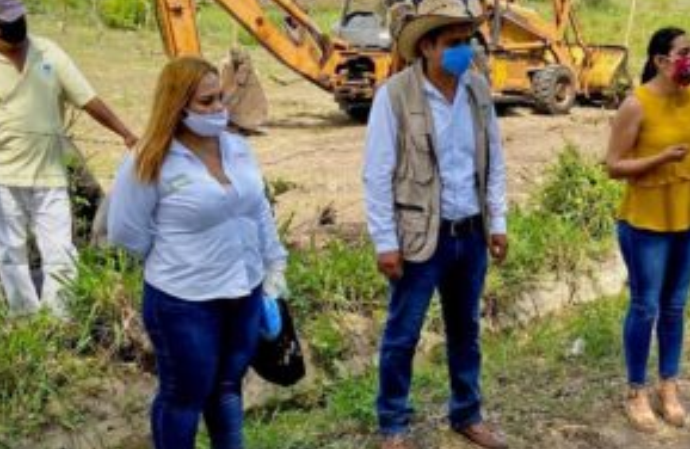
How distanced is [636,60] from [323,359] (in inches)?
573

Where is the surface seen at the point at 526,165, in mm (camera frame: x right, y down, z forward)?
(1909, -622, 10837)

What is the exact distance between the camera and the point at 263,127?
47.0ft

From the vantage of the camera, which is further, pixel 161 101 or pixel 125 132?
pixel 125 132

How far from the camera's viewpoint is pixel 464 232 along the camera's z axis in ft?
14.4

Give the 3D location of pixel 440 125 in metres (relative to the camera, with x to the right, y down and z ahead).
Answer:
(0.40, -0.41, 4.28)

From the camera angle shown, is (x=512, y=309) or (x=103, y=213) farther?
(x=512, y=309)

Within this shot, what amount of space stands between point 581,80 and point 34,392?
38.5 ft

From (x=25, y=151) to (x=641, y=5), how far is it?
89.6ft

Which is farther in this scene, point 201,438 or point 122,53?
point 122,53

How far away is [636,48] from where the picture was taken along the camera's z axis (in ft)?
70.6

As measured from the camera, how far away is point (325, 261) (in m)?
6.78

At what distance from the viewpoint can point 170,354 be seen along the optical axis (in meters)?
4.00

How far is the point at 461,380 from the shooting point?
470 cm

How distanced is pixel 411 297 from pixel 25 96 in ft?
8.36

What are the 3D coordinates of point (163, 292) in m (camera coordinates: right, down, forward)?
(-0.64, 0.25, 3.92)

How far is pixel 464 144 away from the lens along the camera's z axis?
4344 mm

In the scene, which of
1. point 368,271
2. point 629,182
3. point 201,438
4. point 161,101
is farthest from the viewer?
point 368,271

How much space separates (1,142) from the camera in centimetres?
578

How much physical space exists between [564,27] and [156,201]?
1283 centimetres

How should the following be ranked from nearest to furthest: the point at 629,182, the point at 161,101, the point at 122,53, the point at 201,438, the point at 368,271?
the point at 161,101, the point at 629,182, the point at 201,438, the point at 368,271, the point at 122,53

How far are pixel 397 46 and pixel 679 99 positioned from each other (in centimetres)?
128

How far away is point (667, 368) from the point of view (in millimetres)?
4872
